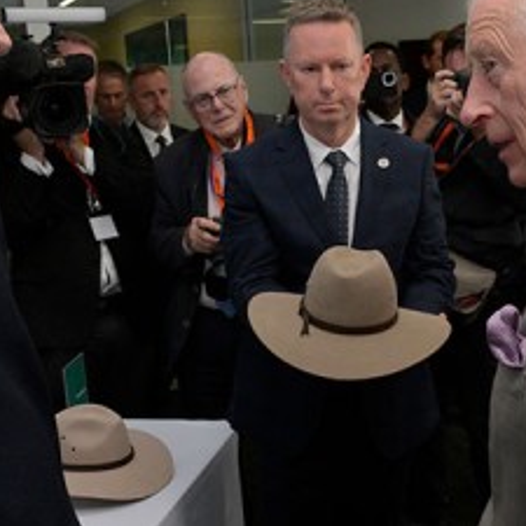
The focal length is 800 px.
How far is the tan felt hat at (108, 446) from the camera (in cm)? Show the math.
Endpoints: (59, 452), (171, 452)
Actual size ≈ 20.9 cm
Size in the image = 171 - 59 = 112 px
Depth = focal length * actual size / size in the image = 800 * 20.9 / 112 = 149.3 cm
